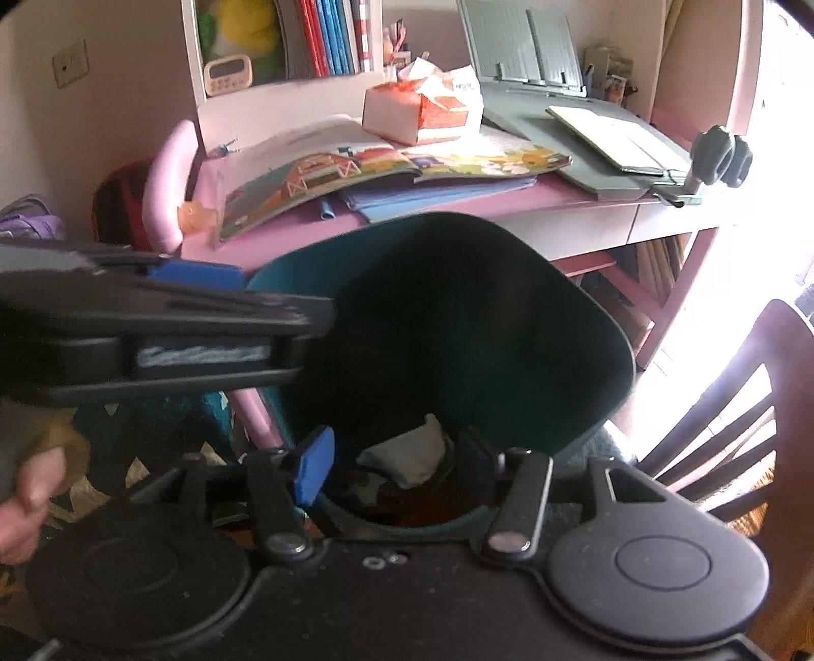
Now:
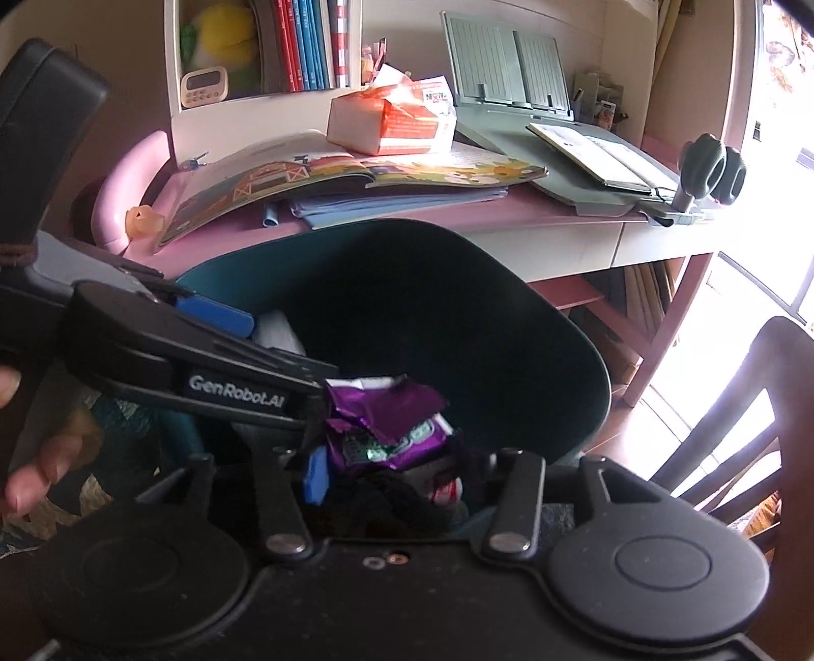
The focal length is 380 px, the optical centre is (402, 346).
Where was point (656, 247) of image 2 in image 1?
[667, 225]
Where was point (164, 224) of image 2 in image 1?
[217, 219]
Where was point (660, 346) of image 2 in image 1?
[670, 311]
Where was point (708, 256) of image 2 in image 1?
[715, 229]
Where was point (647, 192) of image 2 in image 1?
[660, 174]
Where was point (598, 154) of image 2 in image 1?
[614, 138]
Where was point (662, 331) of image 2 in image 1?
[672, 297]
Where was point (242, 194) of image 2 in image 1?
[298, 189]
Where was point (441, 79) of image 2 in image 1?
[469, 69]
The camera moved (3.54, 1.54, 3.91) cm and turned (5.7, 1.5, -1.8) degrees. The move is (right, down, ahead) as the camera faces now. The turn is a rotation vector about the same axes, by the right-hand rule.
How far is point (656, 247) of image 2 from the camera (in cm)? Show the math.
In image 1: (667, 225)
Lens distortion: too large to triangulate
Depth ≈ 46.7 cm
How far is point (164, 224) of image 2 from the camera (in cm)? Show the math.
In image 1: (217, 219)
Lens distortion: too large to triangulate
Depth ≈ 28.5 cm
